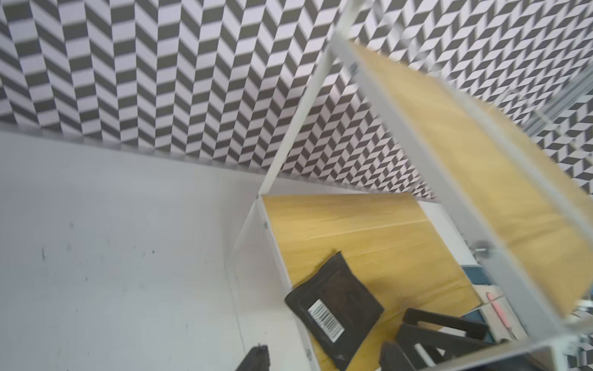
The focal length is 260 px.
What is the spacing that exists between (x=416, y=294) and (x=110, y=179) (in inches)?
18.57

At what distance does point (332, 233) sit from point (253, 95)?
27.4 cm

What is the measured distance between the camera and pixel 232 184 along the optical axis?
0.512 meters

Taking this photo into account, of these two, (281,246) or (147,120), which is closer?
(281,246)

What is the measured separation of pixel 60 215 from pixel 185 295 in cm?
19.7

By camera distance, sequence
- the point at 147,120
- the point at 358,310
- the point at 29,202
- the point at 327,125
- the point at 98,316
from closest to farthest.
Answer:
1. the point at 358,310
2. the point at 98,316
3. the point at 29,202
4. the point at 147,120
5. the point at 327,125

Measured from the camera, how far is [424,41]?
1.478 feet

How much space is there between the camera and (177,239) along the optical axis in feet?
1.315

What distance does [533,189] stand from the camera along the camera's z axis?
0.163m

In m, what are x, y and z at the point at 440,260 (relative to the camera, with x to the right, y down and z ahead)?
(0.215, 0.105, 0.368)

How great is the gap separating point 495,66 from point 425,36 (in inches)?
8.00

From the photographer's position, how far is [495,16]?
44.6 cm

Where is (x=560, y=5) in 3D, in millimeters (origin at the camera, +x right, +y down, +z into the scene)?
(475, -305, 456)

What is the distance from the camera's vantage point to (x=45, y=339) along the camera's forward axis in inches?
10.89

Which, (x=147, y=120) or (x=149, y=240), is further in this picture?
(x=147, y=120)

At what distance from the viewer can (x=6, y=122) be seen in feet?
1.308

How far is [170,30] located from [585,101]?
0.909 m

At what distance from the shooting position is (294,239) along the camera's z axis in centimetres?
27.9

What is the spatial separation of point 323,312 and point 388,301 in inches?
3.59

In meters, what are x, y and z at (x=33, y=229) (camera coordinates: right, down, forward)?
(-0.334, 0.053, 0.336)

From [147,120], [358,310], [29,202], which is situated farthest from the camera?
[147,120]

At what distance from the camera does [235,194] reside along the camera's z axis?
50.1 centimetres

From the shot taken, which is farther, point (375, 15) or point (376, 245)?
point (375, 15)
